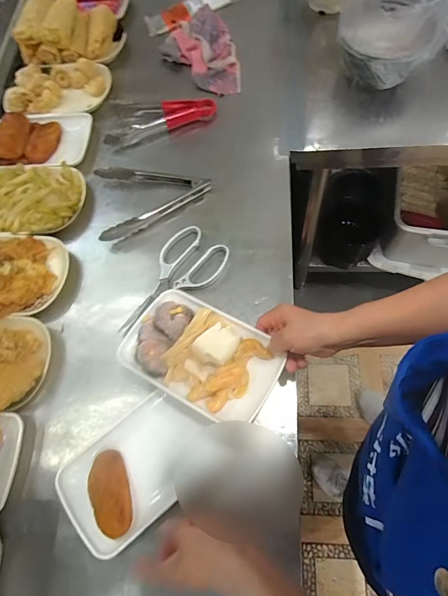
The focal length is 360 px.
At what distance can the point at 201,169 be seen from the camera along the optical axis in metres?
0.791

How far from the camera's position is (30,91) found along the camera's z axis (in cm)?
82.4

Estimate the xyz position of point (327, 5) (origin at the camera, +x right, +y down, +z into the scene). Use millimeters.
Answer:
(236, -659, 826)

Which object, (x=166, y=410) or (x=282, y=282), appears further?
(x=282, y=282)

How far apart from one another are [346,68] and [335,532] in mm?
1241

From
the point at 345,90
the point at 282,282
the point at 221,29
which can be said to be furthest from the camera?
the point at 221,29

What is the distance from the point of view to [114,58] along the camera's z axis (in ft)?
2.787

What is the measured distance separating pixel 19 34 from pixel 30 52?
0.035 m

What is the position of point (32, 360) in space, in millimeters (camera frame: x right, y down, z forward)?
(-290, 96, 571)

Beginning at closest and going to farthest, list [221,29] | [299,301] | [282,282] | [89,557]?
[89,557] < [282,282] < [221,29] < [299,301]

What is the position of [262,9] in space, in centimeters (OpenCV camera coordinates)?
(9.5, -69.4, 89.2)

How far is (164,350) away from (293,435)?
212 millimetres

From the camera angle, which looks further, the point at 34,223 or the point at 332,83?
the point at 332,83

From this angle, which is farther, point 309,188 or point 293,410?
point 309,188

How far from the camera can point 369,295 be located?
1.384 m

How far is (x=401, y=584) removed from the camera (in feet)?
0.721

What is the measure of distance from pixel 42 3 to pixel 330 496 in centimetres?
147.6

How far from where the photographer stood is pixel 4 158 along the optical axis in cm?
73.1

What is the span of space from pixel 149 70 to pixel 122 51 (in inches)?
3.92

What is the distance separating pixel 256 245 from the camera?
2.032 ft

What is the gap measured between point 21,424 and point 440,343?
559 millimetres

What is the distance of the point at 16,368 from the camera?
557mm

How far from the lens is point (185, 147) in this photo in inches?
30.38
